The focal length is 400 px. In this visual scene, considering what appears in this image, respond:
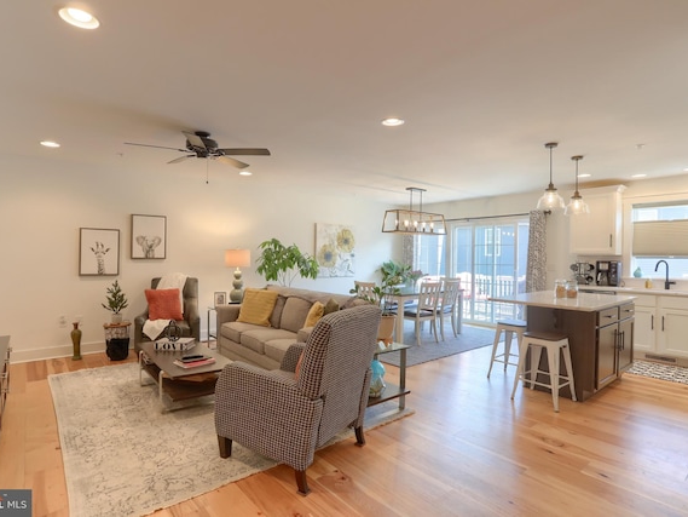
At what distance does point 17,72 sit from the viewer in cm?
236

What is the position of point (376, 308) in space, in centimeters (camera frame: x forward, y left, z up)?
(259, -21, -32)

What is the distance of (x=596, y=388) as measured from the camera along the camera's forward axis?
371 centimetres

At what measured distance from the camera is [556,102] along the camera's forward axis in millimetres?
2797

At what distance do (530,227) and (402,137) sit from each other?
3.89 metres

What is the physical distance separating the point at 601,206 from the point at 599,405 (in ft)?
10.2

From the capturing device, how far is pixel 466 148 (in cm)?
399

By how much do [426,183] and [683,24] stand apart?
4.09 meters

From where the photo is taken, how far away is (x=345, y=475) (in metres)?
2.40

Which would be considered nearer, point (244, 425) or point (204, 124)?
point (244, 425)

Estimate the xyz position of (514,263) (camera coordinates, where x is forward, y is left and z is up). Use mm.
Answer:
(7053, -2996, -86)

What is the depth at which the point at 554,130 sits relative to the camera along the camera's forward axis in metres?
3.40

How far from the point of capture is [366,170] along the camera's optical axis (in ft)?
16.6

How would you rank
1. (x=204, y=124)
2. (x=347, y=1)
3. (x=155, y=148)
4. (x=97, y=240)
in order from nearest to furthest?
(x=347, y=1), (x=204, y=124), (x=155, y=148), (x=97, y=240)

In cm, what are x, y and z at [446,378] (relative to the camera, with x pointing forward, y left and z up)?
(434, -111, -130)

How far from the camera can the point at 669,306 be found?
4927 millimetres

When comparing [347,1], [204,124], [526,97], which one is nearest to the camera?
[347,1]

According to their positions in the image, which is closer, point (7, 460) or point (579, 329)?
point (7, 460)

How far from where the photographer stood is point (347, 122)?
3.28 m

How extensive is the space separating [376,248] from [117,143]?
17.7ft

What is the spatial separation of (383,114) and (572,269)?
14.8 feet

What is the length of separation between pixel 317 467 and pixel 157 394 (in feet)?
6.36

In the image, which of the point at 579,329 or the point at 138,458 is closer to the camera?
the point at 138,458
